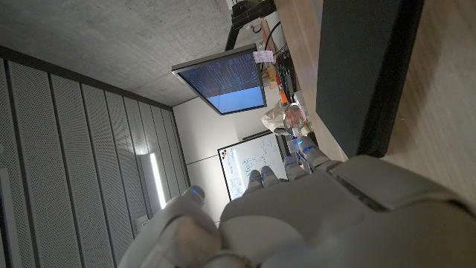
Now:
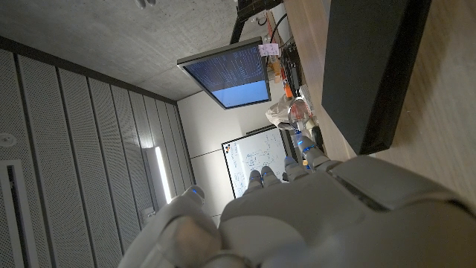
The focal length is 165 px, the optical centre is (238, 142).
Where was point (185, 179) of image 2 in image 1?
[181, 186]
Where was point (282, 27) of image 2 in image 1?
[276, 34]
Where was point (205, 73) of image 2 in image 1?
[200, 79]
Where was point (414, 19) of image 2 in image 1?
[406, 27]
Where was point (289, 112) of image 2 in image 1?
[285, 117]
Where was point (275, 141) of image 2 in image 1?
[271, 146]
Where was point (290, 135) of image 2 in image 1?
[286, 140]
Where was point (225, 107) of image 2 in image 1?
[221, 113]
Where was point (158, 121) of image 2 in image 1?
[153, 127]
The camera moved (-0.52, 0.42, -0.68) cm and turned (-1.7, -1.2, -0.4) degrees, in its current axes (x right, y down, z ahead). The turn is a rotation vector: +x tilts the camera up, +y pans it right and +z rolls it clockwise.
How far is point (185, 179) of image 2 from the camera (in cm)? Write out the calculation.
Match in image 1: (181, 186)
Lens distortion: small
Without the rotation = (181, 186) rotated by (1.7, 1.2, 0.4) degrees = (185, 180)
Shift in y = 180 - 179 = 1 px, too small to triangulate
Depth by eye ≈ 231.3 cm
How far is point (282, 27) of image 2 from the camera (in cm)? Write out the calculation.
Match in image 1: (276, 34)
Lens distortion: small, but non-square pixels can throw off triangulation
Depth by eye ≈ 84.5 cm
